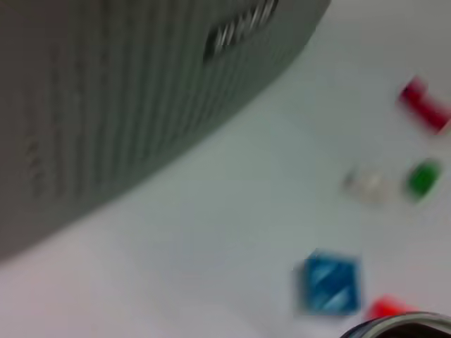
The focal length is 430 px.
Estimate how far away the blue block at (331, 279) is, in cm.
26.5
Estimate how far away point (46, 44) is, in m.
0.134
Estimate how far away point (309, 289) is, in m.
0.267
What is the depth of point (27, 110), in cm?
15.0
